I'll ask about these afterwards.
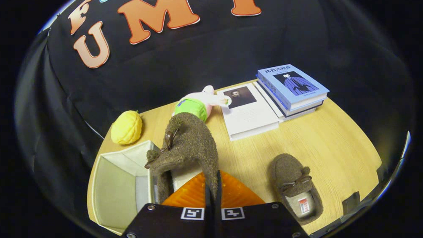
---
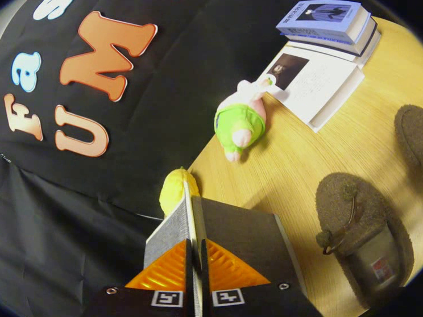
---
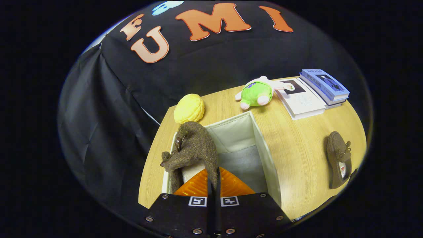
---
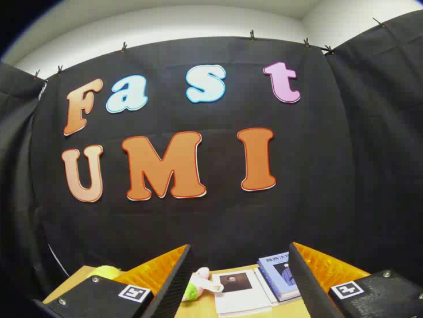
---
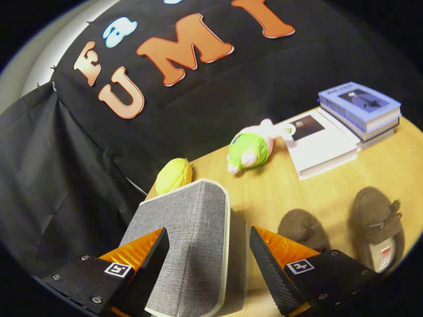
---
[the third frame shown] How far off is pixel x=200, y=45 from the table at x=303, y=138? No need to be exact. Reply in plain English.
Close to 73cm.
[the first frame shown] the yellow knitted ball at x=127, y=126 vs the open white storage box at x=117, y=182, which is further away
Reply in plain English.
The yellow knitted ball, it's more distant.
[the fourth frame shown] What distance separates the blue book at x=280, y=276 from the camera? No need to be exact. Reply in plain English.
About 43cm from the camera.
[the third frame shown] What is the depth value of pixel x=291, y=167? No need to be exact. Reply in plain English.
22cm from the camera.
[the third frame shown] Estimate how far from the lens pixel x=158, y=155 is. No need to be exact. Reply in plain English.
49cm, roughly.
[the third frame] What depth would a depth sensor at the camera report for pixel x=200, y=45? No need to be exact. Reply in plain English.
It's roughly 48cm from the lens.
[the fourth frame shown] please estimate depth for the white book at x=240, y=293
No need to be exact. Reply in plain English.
Depth: 44cm.
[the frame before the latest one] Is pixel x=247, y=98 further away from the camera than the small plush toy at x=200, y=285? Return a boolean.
True
